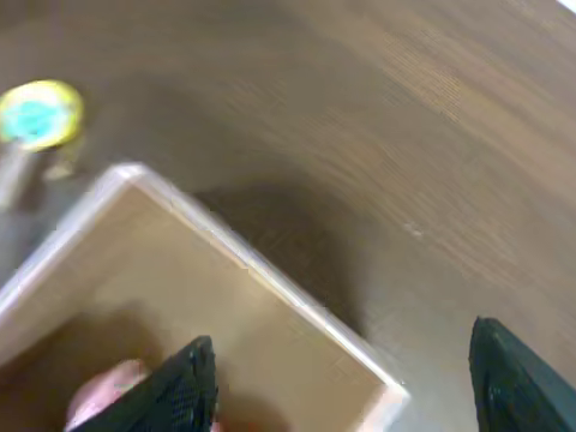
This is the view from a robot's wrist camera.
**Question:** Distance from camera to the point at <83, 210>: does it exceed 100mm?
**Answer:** Yes.

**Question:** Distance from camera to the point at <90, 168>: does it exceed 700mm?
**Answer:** No.

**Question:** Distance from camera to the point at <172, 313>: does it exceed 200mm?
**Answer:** Yes.

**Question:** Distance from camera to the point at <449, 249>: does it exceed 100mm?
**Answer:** Yes.

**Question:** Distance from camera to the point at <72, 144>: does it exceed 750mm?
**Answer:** No.

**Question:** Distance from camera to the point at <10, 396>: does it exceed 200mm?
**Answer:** Yes.

